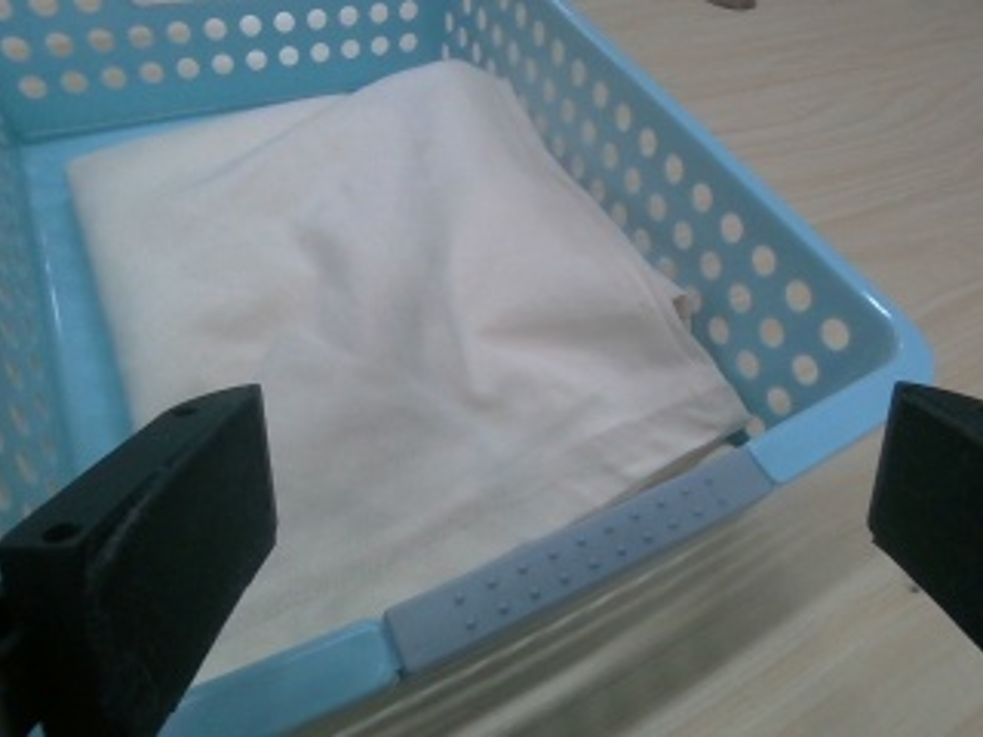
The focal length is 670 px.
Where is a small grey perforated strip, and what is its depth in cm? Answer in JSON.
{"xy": [569, 560], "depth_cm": 11.7}
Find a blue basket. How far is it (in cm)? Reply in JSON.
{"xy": [16, 84], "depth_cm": 26.6}
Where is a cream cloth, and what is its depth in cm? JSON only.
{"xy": [357, 253], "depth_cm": 21.4}
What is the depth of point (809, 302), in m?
0.19
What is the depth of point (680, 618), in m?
0.20
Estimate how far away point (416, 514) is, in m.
0.18
